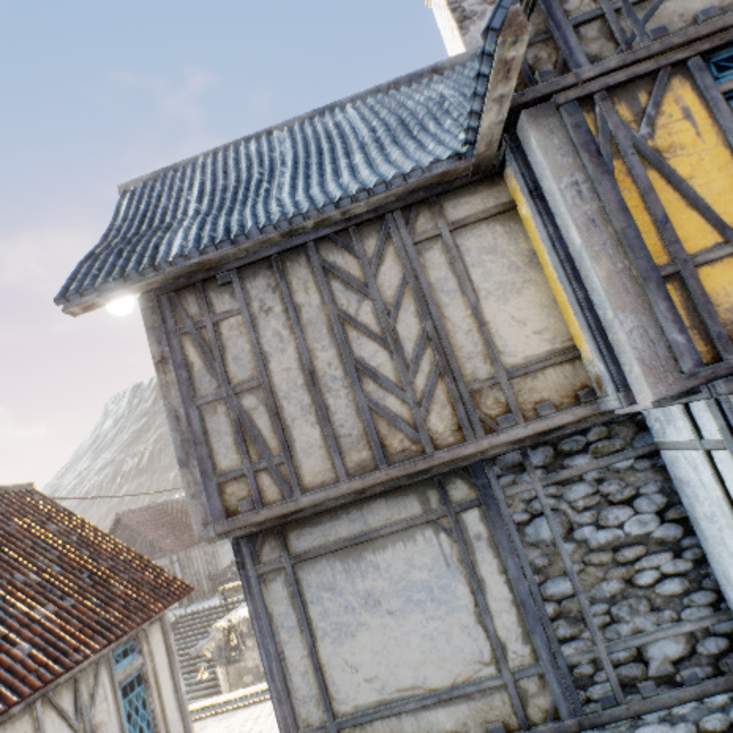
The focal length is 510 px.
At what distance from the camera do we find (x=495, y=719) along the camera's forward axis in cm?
550

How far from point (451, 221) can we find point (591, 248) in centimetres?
162

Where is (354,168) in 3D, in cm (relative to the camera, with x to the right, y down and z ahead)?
(-17, -255, 648)

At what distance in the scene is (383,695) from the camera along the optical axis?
5.62 metres

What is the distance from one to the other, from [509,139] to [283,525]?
496cm

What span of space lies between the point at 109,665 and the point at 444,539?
522 cm

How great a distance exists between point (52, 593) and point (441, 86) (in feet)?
31.8

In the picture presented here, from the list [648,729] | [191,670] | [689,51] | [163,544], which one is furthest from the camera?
[163,544]

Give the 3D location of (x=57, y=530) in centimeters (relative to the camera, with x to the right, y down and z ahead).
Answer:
(-590, 310, 930)

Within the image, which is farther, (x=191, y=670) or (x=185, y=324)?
(x=191, y=670)

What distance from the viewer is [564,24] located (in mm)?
5037

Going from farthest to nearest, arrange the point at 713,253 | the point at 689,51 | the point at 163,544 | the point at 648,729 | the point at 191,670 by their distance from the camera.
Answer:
the point at 163,544 > the point at 191,670 > the point at 648,729 > the point at 689,51 > the point at 713,253

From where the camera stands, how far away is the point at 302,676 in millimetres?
5709

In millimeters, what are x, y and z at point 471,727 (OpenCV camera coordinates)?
(1100, 3850, 5501)

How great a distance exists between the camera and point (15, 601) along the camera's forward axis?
22.2 ft

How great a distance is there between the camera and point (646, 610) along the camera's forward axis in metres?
5.56

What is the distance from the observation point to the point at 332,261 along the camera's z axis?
19.3 feet

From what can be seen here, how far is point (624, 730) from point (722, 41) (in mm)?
6729

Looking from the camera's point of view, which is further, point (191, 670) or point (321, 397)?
point (191, 670)

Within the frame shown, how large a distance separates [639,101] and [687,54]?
60cm

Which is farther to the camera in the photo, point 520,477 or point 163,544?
point 163,544

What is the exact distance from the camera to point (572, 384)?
214 inches

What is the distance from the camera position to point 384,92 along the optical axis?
8367 mm
